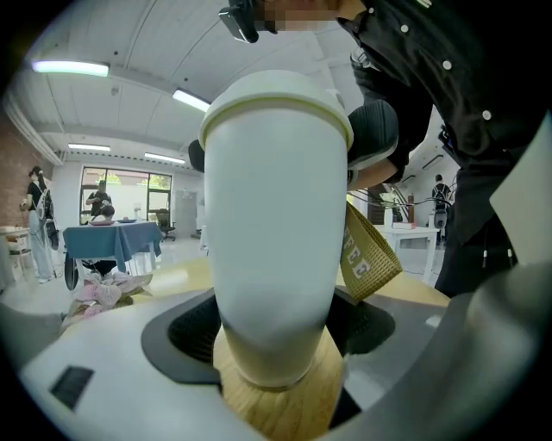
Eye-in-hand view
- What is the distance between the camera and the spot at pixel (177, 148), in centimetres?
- approximately 291.3 cm
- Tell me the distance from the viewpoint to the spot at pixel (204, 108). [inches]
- approximately 60.5 in
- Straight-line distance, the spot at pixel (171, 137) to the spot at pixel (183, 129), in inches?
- approximately 21.3 in
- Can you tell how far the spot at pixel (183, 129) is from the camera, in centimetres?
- approximately 233.5 cm
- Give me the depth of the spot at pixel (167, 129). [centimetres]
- approximately 216.9 cm
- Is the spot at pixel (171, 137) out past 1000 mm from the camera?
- yes
